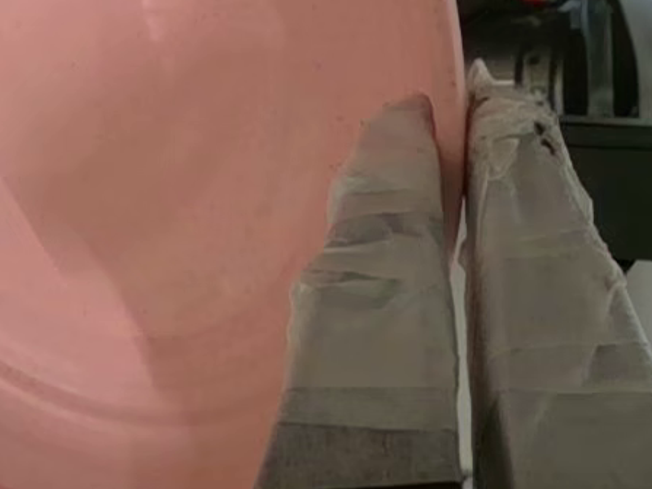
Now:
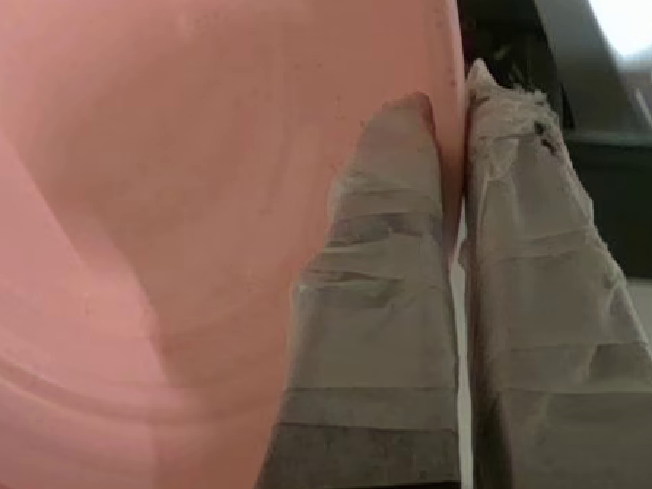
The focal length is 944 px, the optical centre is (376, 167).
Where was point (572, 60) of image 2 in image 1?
[638, 12]
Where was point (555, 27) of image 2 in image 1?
out of view
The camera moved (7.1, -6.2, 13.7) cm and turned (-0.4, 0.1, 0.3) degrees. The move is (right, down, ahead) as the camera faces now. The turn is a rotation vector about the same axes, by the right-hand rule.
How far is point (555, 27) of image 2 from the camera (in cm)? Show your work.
Match in image 1: out of view, so can't triangulate
Depth by eye ≈ 52.3 cm
